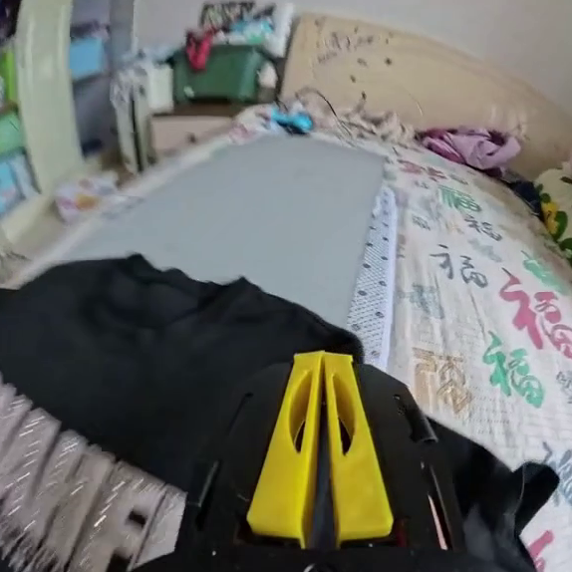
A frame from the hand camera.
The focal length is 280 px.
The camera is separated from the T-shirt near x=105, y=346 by 28.7 centimetres.
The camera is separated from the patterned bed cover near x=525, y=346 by 33.9 centimetres.
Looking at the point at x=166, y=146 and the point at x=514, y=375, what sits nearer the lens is the point at x=514, y=375.
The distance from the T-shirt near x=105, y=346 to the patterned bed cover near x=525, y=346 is 59.8 centimetres.
